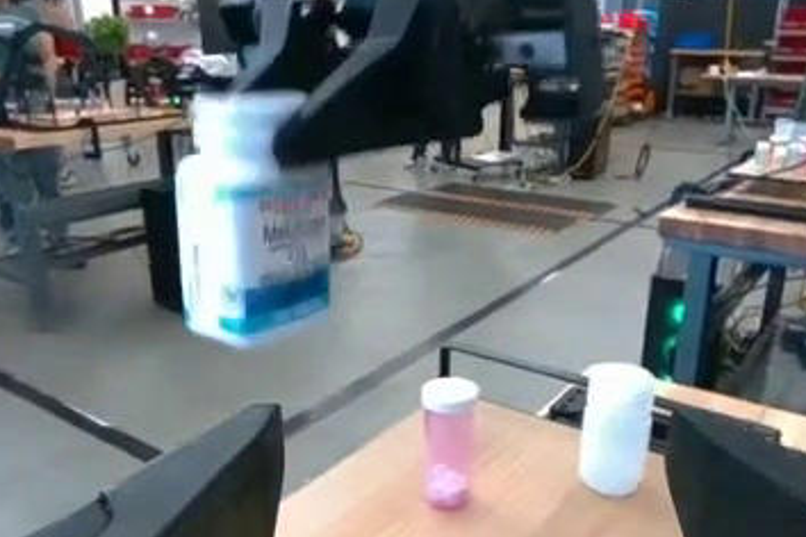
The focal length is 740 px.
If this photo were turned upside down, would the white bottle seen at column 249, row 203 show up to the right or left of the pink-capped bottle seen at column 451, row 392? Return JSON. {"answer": "right"}
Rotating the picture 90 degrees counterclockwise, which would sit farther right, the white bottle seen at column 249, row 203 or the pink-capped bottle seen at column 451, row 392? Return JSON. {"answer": "the pink-capped bottle"}
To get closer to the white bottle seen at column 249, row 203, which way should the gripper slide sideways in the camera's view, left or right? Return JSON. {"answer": "left"}
